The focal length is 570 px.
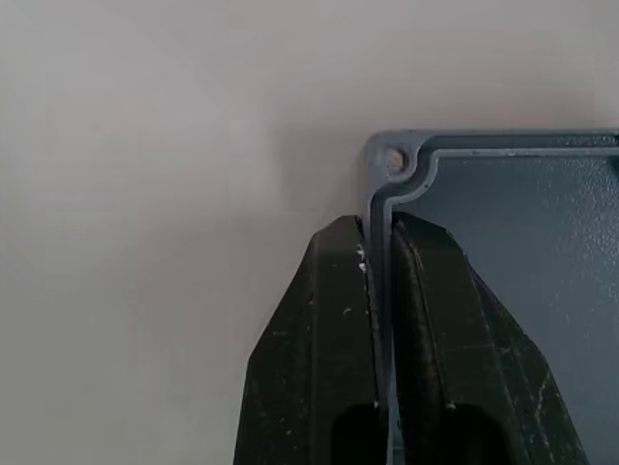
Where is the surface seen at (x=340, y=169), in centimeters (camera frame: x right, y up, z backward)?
(0.6, 1.2, -10.6)

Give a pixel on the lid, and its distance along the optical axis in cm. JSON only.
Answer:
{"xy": [578, 261], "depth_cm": 9.8}

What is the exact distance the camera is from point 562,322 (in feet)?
0.325

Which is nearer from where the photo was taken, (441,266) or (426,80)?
(441,266)

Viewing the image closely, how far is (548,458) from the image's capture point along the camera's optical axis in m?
0.056

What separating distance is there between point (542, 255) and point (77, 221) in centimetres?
8.4

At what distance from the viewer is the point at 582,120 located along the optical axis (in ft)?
0.351

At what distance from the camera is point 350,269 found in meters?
0.075

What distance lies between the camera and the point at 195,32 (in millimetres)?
102

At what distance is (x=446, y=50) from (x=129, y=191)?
0.216 ft

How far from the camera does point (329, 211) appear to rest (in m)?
0.107

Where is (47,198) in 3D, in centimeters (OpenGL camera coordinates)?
(-4.8, 0.6, -10.4)

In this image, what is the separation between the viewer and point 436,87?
10.5cm

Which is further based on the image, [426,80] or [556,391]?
[426,80]

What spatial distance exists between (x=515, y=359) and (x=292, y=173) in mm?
56

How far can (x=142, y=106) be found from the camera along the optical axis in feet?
0.339

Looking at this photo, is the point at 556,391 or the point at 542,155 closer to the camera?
the point at 556,391

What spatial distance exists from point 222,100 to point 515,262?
61 millimetres
